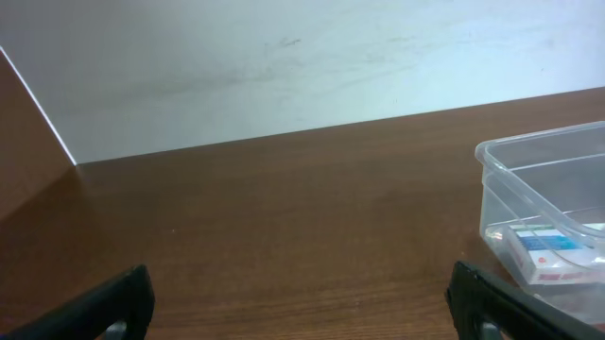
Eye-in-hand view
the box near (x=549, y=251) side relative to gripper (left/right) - right
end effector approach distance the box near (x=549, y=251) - 0.114 m
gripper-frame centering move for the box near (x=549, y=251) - 0.192 m right, 0.088 m down
